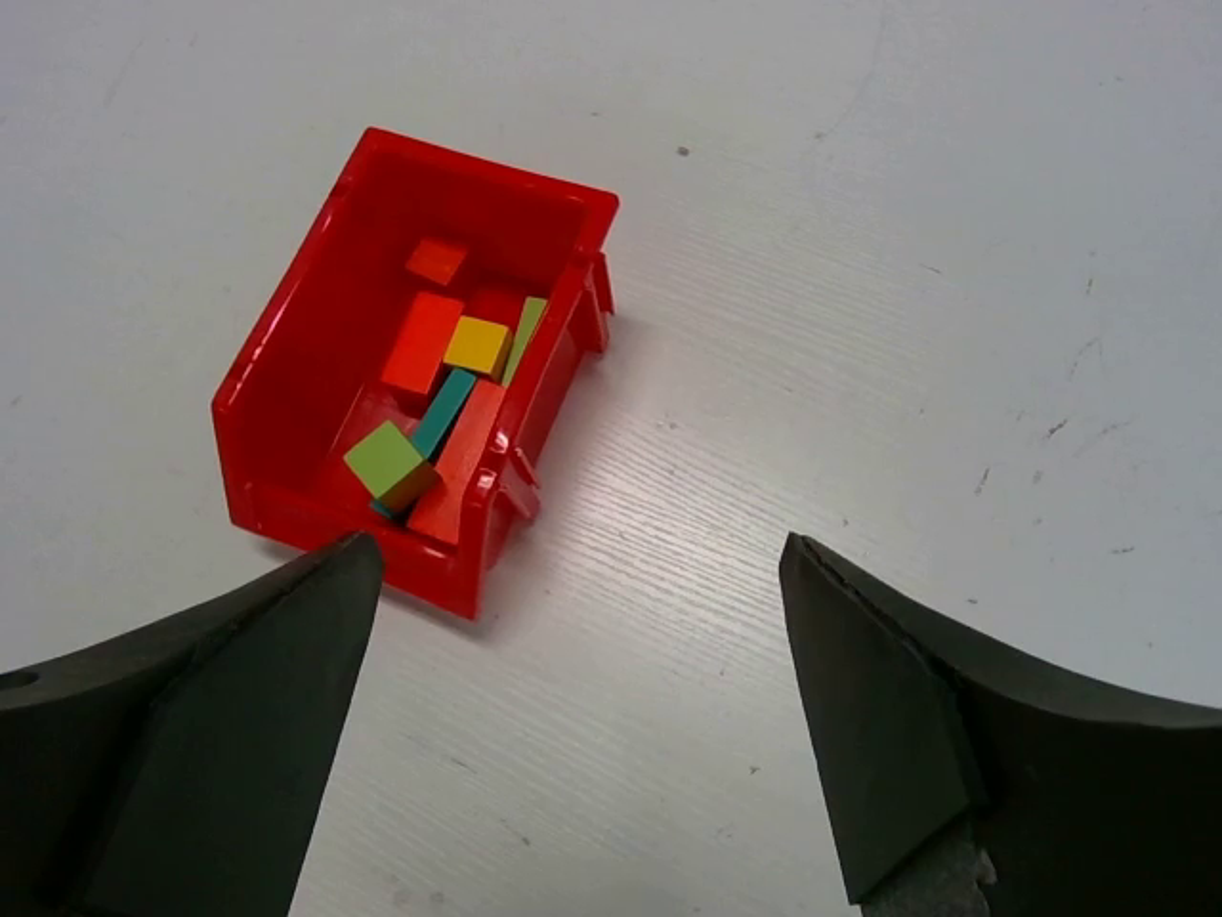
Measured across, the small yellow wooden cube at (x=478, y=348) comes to 2.7 cm.
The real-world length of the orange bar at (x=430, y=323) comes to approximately 4.9 cm.
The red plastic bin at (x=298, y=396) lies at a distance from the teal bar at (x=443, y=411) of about 6.3 cm.
